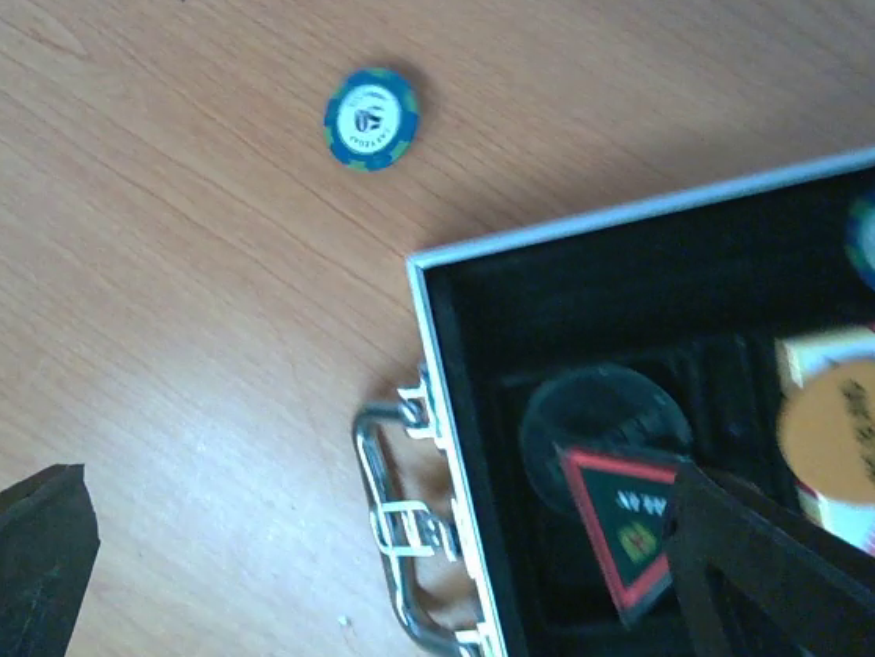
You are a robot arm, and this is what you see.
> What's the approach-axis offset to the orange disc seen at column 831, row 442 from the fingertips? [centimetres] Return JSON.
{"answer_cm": 8.9}
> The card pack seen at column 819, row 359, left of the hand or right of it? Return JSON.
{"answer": "right"}
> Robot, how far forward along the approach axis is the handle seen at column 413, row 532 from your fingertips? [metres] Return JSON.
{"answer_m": 0.101}
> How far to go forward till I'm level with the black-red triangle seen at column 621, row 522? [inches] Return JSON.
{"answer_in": 3.6}
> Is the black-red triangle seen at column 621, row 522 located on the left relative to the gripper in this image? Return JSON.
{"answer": false}
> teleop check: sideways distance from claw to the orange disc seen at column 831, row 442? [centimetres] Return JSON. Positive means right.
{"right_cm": 14.9}
